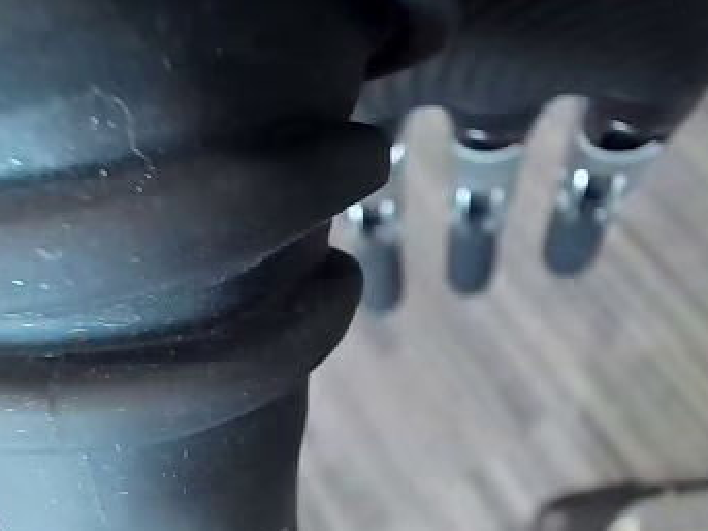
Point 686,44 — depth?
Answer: Looks like 0.079 metres.
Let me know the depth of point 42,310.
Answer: Its depth is about 0.052 metres.
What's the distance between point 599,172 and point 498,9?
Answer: About 0.080 metres apart.
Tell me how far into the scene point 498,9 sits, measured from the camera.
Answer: 0.066 metres from the camera.
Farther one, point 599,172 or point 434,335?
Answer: Point 434,335 is the more distant one.
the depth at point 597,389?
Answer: It's roughly 0.550 metres from the lens.
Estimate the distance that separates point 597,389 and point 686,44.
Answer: Roughly 0.524 metres in a straight line.
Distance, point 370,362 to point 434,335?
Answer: They're about 0.071 metres apart.
